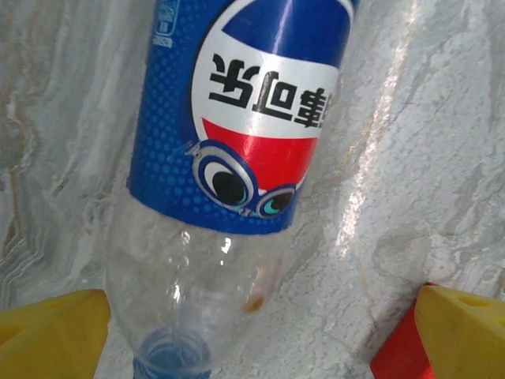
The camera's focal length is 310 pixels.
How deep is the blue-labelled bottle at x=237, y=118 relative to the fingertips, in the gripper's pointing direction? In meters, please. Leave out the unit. 0.005
